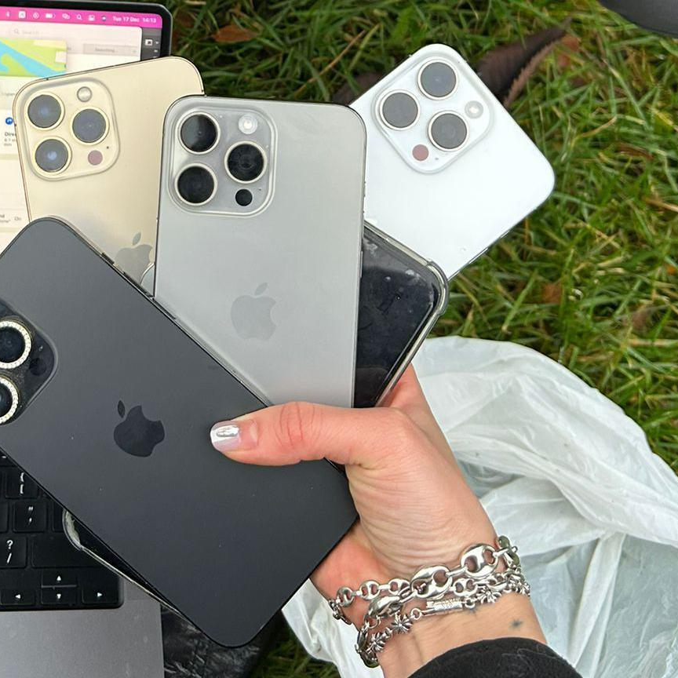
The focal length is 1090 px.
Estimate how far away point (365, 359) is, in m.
0.420
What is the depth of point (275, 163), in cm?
40.5
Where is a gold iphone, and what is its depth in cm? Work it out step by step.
Position in the image: (101, 151)
Endpoints: (94, 245), (111, 67)
Size in the image = √((111 − 94)² + (245 − 67)²) = 179 px
Real size ≈ 7.1 cm
Distance from the camera = focal length × real size / size in the image = 1090 × 7.1 / 179 = 43.2 cm
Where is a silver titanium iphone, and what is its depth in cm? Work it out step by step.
Position in the image: (265, 239)
Endpoints: (241, 99), (294, 399)
Size in the image = √((294 − 241)² + (399 − 99)²) = 305 px
Real size ≈ 11.3 cm
Distance from the camera = focal length × real size / size in the image = 1090 × 11.3 / 305 = 40.4 cm
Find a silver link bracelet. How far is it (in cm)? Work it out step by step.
Position in the image: (431, 595)
Endpoints: (349, 624), (518, 561)
Size in the image = √((518 − 349)² + (624 − 561)²) = 180 px
Real size ≈ 6.6 cm
Distance from the camera = focal length × real size / size in the image = 1090 × 6.6 / 180 = 40.0 cm
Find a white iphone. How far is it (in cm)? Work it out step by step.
Position in the image: (447, 161)
Endpoints: (406, 62), (483, 250)
Size in the image = √((483 − 406)² + (250 − 62)²) = 203 px
Real size ≈ 8.4 cm
Distance from the camera = focal length × real size / size in the image = 1090 × 8.4 / 203 = 45.1 cm
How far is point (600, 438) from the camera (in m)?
0.529
